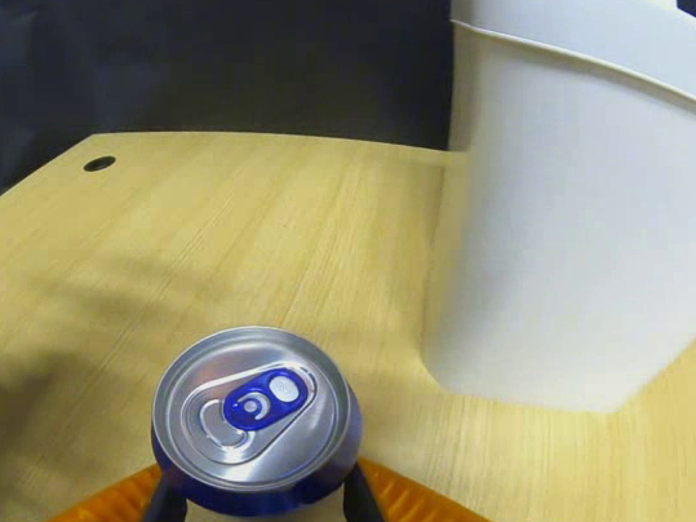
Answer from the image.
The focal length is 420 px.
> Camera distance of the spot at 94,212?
382 mm
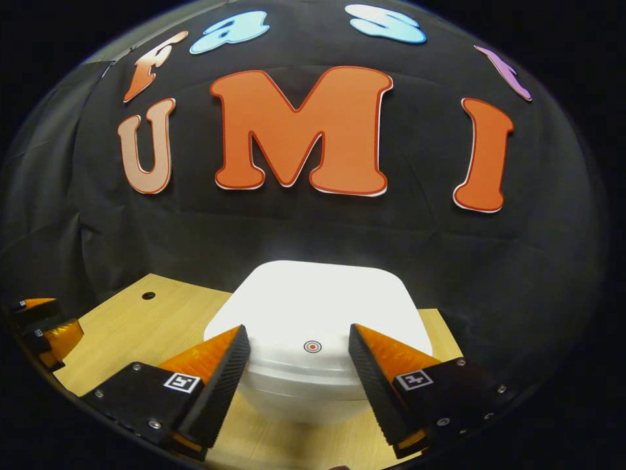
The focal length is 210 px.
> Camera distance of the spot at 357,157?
330 mm
